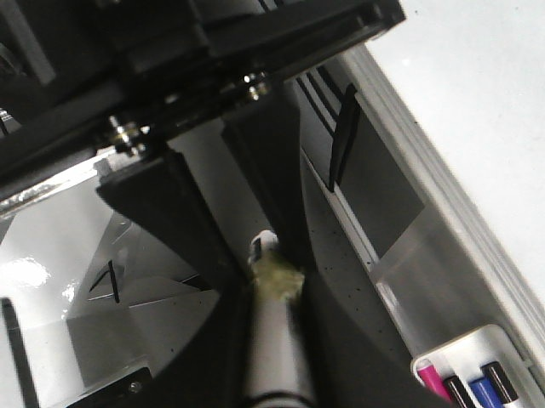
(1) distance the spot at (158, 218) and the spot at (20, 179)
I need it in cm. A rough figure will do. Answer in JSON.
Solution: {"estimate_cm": 4}
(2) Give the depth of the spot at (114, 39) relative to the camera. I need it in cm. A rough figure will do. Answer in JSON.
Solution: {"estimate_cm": 10}
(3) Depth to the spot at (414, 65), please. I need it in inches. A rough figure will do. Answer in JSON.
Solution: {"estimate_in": 11}
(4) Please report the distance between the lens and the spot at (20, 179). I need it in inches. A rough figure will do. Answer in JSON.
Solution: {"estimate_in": 4}
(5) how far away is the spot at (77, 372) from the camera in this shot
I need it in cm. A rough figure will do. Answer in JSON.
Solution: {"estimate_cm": 39}
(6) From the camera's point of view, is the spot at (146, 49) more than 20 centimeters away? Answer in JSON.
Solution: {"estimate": false}
